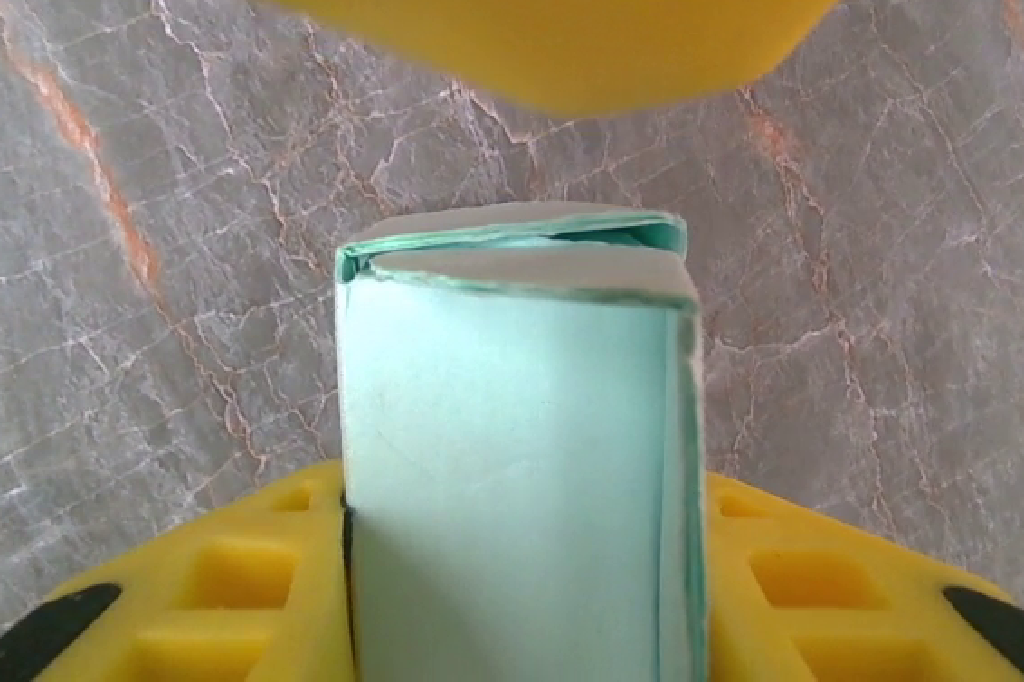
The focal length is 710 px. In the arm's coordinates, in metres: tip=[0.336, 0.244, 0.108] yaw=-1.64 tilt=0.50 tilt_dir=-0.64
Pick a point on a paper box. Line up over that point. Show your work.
Paper box: at (516, 447)
Where the gripper would land: (529, 507)
Error right in the picture ≈ -0.007 m
Error up in the picture ≈ 0.015 m
Picture right, in the arm's axes = (cos(yaw), sin(yaw)) = (cos(-1.64), sin(-1.64)) = (-0.069, -0.998)
Picture up, in the arm's axes = (-sin(yaw), cos(yaw)) = (0.998, -0.069)
Move = error right × picture right + error up × picture up = -0.007 × (-0.069, -0.998) + 0.015 × (0.998, -0.069) = (0.015, 0.006) m
Goal = tip + move = (0.336, 0.244) + (0.015, 0.006) = (0.351, 0.250) m
Distance to move = √(0.015² + 0.006²) = 0.016 m
Already lined up (within 0.02 m)? 0.016 < 0.02, so yes
